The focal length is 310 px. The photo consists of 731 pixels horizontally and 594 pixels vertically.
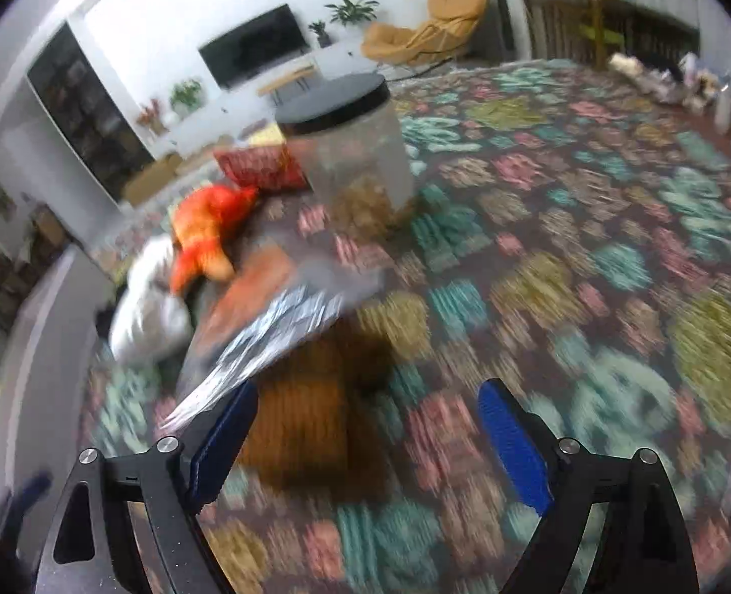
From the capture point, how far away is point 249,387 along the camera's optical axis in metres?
0.10

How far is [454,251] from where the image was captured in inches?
8.30

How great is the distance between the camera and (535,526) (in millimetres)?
102

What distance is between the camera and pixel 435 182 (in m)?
0.26

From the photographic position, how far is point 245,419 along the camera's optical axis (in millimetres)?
96

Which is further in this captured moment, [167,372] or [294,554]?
[167,372]

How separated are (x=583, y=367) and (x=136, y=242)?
64.7 cm

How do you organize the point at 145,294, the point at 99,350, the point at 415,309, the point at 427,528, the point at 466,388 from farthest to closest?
1. the point at 99,350
2. the point at 145,294
3. the point at 415,309
4. the point at 466,388
5. the point at 427,528

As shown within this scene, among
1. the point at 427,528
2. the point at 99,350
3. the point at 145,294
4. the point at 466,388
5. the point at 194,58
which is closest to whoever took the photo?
the point at 427,528

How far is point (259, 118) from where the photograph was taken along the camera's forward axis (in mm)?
2288

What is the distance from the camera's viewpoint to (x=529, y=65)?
393mm

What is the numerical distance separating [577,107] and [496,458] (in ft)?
1.36

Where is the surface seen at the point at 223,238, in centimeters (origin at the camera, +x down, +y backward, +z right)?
(-6.0, -29.7, -14.7)

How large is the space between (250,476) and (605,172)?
0.38 metres

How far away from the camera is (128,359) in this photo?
215 mm

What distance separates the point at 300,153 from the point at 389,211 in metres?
0.08

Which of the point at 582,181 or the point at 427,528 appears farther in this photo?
the point at 582,181

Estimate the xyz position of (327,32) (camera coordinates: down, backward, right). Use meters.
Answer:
(-2.215, -1.891, -0.313)

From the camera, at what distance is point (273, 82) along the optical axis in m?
1.95

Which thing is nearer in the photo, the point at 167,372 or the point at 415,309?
the point at 415,309

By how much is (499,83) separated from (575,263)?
0.37m

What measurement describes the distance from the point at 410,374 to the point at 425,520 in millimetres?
83

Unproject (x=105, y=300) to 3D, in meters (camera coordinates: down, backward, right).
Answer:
(0.007, -0.384, -0.431)
